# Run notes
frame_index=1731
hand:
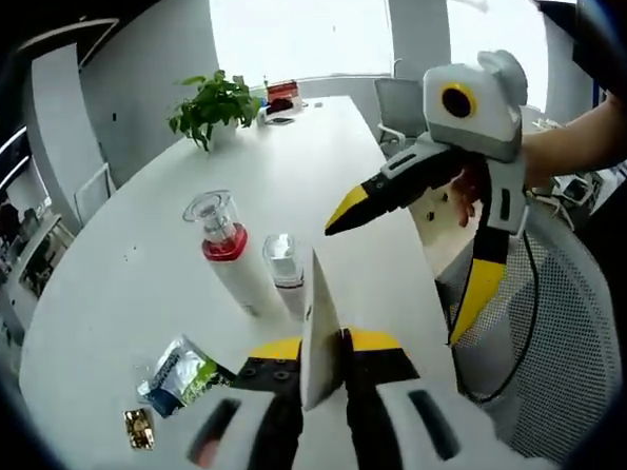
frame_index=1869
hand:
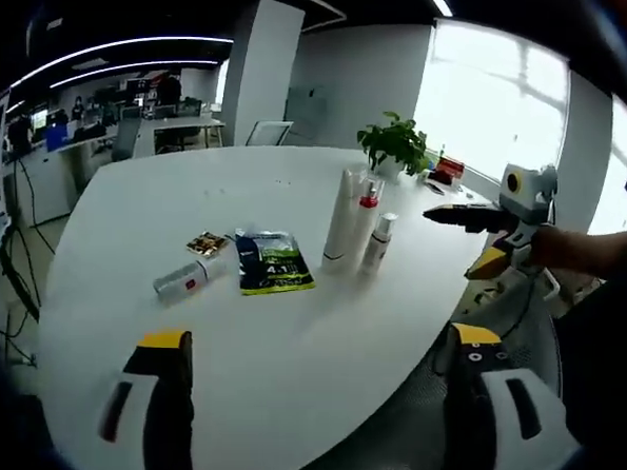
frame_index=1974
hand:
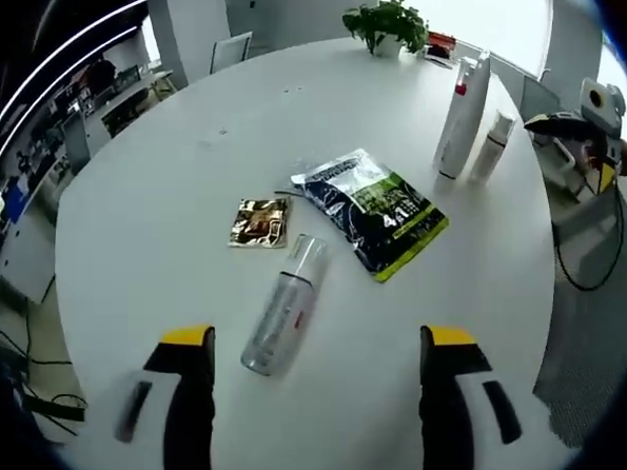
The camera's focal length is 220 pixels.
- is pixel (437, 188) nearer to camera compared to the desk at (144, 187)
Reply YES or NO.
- YES
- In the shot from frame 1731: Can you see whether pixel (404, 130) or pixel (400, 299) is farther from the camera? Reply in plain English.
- Given pixel (404, 130) and pixel (400, 299), the farther one from the lens is pixel (404, 130).
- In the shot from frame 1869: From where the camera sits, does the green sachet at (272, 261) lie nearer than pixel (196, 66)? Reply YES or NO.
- YES
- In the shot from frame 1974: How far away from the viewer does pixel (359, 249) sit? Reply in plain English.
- Looking through the camera, pixel (359, 249) is about 21.3cm away.
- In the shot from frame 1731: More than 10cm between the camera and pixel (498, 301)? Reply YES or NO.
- YES
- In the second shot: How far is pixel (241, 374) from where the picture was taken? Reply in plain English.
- Pixel (241, 374) sits 20.8cm from the camera.
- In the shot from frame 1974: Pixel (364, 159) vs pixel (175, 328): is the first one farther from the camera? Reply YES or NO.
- YES
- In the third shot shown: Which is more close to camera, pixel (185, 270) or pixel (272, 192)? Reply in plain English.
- Weighing pixel (185, 270) against pixel (272, 192) for camera distance, the nearer is pixel (185, 270).
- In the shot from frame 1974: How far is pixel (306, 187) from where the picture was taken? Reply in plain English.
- The camera's distance to pixel (306, 187) comes out to 25.9cm.
